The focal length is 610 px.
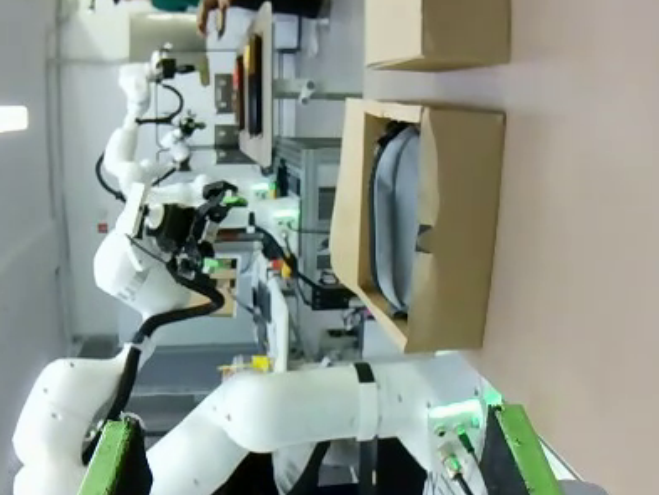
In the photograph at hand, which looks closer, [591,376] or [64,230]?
[591,376]

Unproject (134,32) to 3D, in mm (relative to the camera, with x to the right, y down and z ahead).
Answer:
(-1739, -1976, 5129)

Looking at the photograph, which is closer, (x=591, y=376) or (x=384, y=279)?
(x=591, y=376)

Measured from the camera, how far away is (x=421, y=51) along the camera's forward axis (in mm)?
519

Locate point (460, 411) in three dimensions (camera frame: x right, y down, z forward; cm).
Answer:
(19.6, 24.1, 86.8)

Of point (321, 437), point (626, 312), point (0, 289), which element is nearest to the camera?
point (626, 312)

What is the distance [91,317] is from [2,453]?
214.3 cm

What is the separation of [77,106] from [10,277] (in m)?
1.962

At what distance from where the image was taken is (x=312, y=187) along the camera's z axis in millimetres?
2381

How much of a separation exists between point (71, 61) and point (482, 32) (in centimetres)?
541.4

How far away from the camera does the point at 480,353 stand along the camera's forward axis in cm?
62.2

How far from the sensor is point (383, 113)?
64.8cm

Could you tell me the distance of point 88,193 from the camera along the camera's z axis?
529.2 centimetres

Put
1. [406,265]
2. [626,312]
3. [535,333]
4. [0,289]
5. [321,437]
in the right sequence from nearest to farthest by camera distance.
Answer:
[626,312] < [535,333] < [406,265] < [321,437] < [0,289]

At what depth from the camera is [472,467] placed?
2.837ft

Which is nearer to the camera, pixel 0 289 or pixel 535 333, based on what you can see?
pixel 535 333

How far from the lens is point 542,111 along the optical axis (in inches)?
19.39

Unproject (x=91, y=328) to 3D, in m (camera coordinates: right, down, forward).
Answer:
(-2.258, 0.760, 5.454)

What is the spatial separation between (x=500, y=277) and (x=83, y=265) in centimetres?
539.2

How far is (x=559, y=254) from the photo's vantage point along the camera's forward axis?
0.480 m

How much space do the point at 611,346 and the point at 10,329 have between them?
419.3 cm

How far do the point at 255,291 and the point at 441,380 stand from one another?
240.7 centimetres

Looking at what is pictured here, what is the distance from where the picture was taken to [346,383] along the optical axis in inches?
34.22
